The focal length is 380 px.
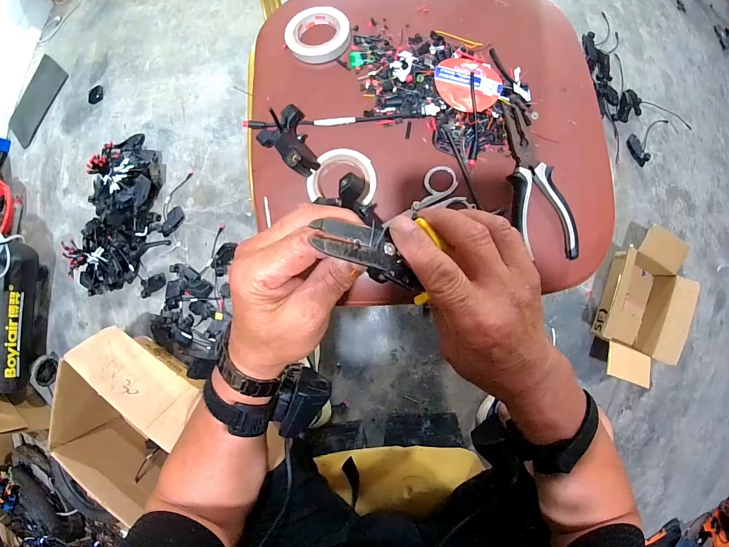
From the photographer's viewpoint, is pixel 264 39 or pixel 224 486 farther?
pixel 264 39

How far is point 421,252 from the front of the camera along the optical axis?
8.75 inches

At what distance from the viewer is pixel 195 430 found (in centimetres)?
28.1

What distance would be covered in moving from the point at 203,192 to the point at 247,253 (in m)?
0.711

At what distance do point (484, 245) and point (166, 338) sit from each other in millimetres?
839

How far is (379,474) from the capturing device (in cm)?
53.3

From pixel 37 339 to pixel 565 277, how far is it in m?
1.409

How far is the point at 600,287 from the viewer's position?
755 millimetres

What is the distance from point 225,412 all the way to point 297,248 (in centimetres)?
15.0

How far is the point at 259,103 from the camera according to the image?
364mm

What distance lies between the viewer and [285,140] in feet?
1.023

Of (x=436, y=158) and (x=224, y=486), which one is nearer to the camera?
(x=224, y=486)

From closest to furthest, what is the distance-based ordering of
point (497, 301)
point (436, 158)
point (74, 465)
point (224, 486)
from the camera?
point (497, 301) < point (224, 486) < point (436, 158) < point (74, 465)

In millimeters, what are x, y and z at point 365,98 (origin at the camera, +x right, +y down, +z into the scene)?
(5, -172, 347)

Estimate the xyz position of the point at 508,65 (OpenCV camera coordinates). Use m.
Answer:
(0.159, -0.210, 0.330)

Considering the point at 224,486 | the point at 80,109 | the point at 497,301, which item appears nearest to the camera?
the point at 497,301

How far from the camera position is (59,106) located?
886 millimetres

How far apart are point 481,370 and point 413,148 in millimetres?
212

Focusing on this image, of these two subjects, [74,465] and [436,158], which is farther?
[74,465]

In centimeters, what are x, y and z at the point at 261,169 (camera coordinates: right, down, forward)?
(-10.2, -10.5, 36.0)

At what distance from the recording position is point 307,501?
409 millimetres

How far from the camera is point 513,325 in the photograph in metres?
0.219

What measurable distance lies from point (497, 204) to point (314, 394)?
0.234 m
